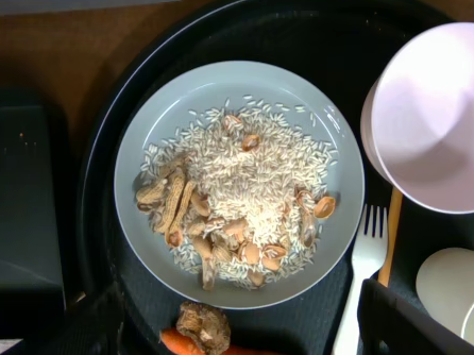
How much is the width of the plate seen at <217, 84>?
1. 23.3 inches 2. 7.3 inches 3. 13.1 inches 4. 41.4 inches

2.

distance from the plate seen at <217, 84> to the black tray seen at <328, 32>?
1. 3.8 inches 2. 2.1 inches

1.

